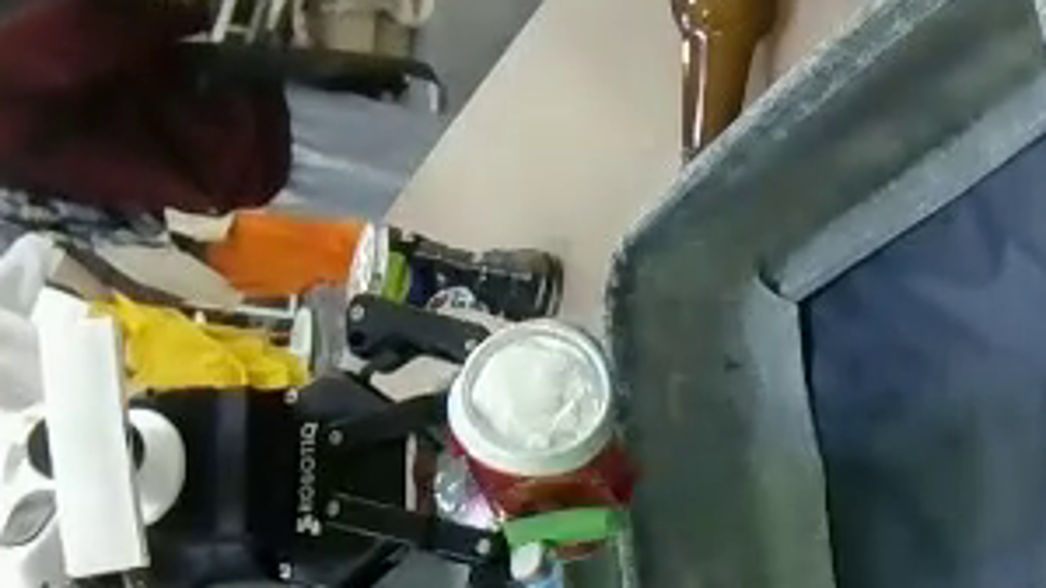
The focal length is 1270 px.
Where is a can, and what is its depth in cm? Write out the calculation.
Position in the image: (529, 400)
Edges: (515, 328), (554, 513)
Size in pixels = sqrt((554 - 515)^2 + (513 - 328)^2) = 189 px
Actual size: about 5.7 cm
Depth = focal length * actual size / size in pixels = 1270 * 5.7 / 189 = 38.3 cm
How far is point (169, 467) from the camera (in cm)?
39.0
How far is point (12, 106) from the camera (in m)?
1.838
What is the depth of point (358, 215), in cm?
239.6
